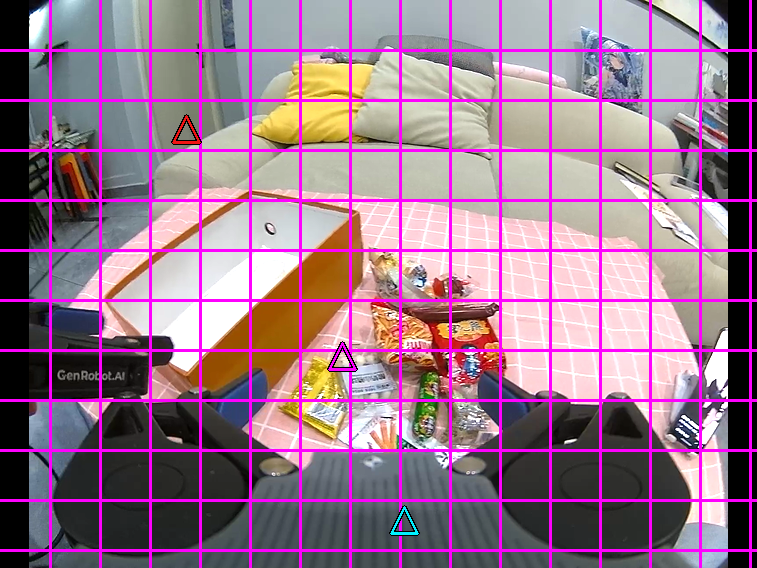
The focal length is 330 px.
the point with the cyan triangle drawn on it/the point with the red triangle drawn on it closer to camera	The point with the cyan triangle drawn on it.
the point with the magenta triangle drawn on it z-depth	14.7 inches.
